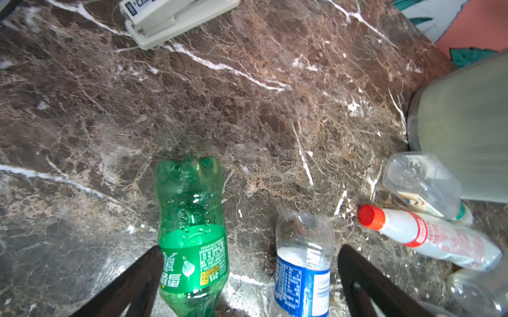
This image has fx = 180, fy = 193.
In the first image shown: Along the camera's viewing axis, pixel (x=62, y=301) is 15.9 centimeters out.
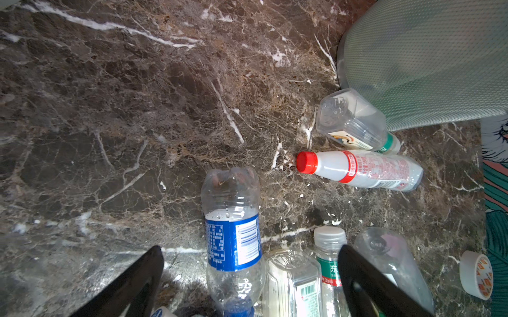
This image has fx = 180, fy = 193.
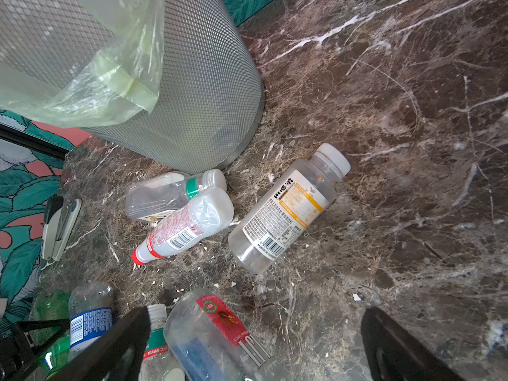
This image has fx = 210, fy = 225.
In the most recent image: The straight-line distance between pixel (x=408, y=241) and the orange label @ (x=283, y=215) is 12.1 centimeters.
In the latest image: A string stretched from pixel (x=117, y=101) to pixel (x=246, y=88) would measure 16.4 centimeters.
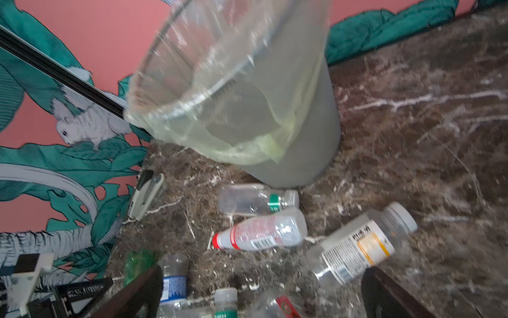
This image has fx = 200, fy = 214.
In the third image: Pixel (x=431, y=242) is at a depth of 19.5 centimeters.
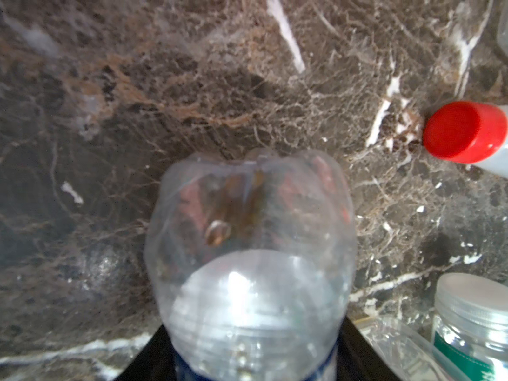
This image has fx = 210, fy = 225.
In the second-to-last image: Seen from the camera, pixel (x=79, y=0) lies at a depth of 48.8 centimeters.
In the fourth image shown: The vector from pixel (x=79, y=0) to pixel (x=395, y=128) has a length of 73.1 centimeters.
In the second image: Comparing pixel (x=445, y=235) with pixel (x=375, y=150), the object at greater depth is pixel (x=445, y=235).
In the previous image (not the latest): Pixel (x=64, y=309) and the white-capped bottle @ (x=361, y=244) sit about 44.7 centimeters from each other.
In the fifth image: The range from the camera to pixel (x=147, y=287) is 9.8 centimeters.
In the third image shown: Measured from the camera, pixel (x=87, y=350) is 6.8 centimeters away.
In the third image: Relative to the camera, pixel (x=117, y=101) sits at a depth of 18.6 centimeters.
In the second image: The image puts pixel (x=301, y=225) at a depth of 26.4 centimeters.
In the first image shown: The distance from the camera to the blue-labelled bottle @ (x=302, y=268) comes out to 17.3 centimeters.
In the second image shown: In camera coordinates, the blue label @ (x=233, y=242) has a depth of 16.5 centimeters.
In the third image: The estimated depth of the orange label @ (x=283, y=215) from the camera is 21.6 centimeters.
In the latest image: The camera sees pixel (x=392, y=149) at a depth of 12.6 centimeters.
